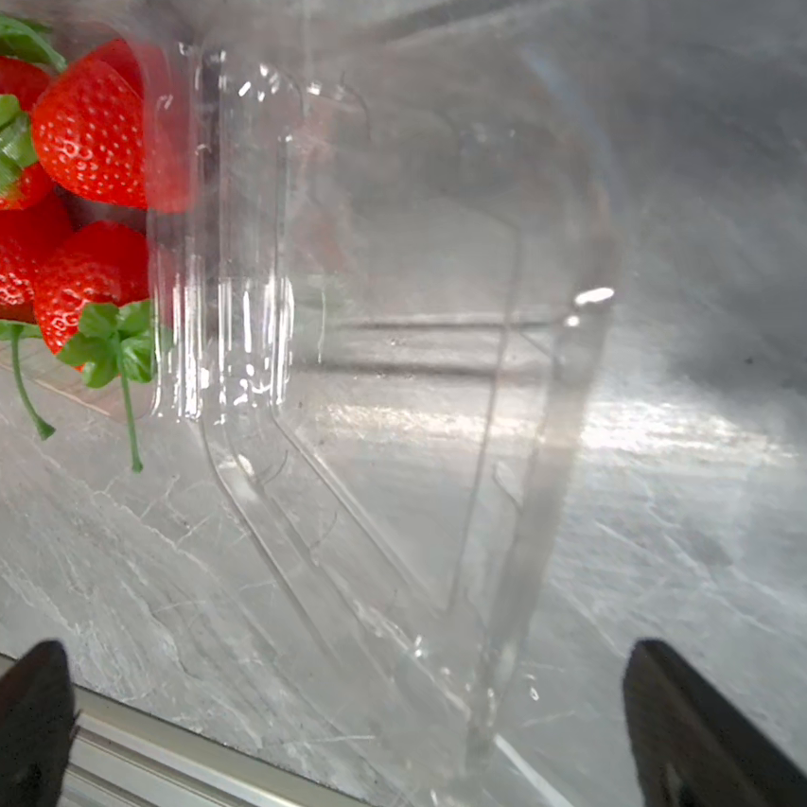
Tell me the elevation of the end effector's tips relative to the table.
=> 7.5 cm
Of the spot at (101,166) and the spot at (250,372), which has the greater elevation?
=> The spot at (101,166)
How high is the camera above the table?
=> 13.8 cm
